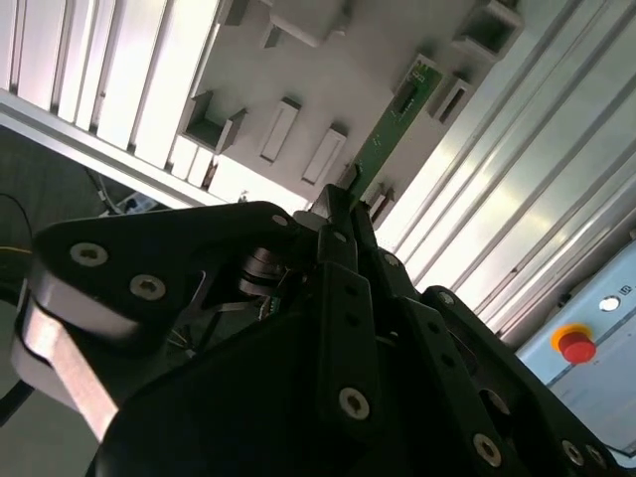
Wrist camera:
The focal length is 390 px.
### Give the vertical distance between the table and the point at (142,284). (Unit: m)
approximately 0.297 m

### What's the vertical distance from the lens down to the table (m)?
approximately 0.352 m

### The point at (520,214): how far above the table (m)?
approximately 0.000 m

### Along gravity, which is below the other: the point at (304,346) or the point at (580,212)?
the point at (580,212)

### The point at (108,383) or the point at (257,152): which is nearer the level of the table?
the point at (257,152)

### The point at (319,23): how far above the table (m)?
approximately 0.144 m

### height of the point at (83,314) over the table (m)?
approximately 0.305 m

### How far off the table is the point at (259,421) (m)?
approximately 0.313 m

